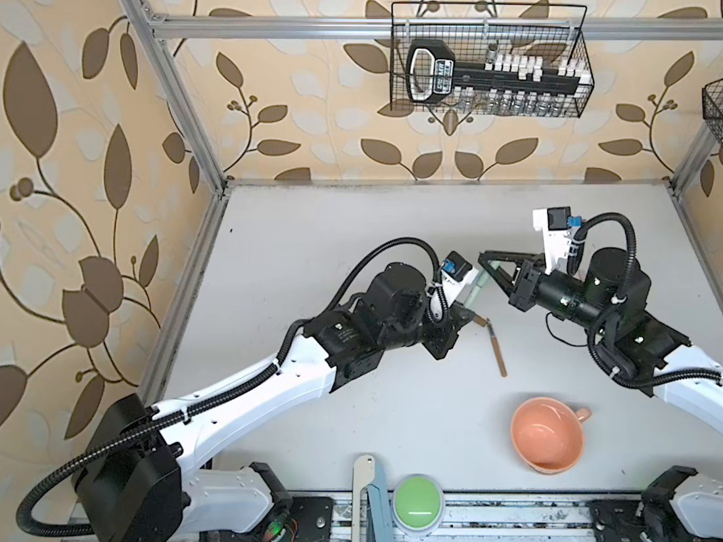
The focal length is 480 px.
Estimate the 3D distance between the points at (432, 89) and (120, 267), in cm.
65.4
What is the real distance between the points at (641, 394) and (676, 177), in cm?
82.5
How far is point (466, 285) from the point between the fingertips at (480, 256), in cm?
7.0
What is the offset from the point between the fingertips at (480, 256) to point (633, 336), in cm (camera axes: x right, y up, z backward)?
17.4, -9.2, 13.0
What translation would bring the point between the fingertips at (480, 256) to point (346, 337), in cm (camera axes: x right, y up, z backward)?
-17.8, -8.7, 15.9
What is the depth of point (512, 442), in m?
0.816
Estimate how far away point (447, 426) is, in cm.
85.2
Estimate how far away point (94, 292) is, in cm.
81.1
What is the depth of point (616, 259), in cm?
58.7
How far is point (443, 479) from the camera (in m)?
0.796
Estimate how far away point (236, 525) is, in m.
0.606
